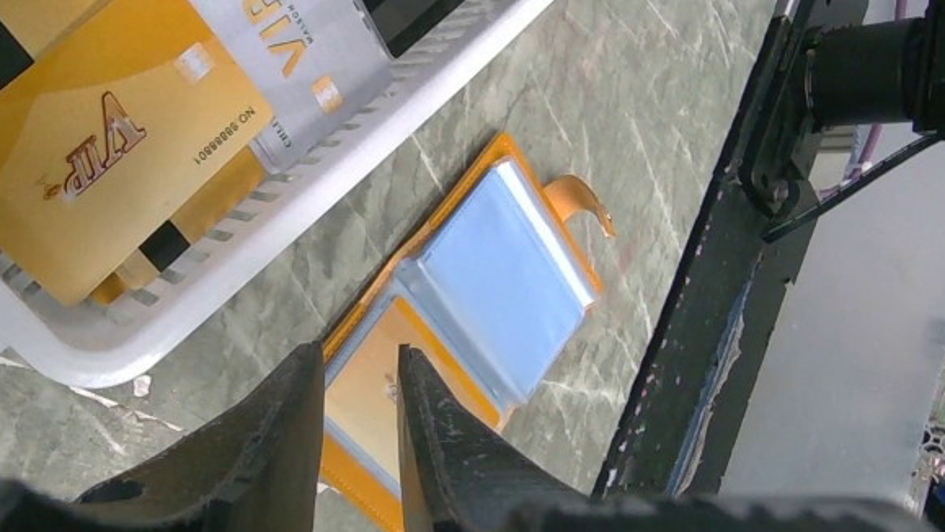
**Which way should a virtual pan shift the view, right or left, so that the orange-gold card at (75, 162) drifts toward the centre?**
Left.

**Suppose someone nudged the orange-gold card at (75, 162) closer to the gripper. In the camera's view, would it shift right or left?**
Right.

